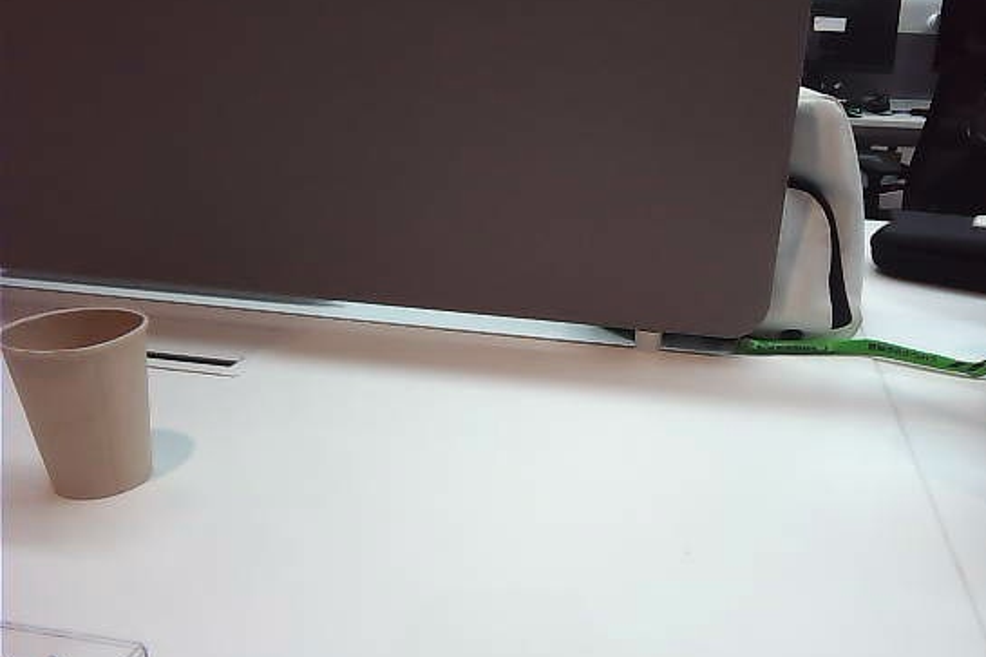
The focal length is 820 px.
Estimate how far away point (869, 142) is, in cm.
368.6
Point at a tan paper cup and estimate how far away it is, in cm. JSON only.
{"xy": [75, 361], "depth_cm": 44.1}
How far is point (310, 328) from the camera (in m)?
0.757
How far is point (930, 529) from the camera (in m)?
0.482
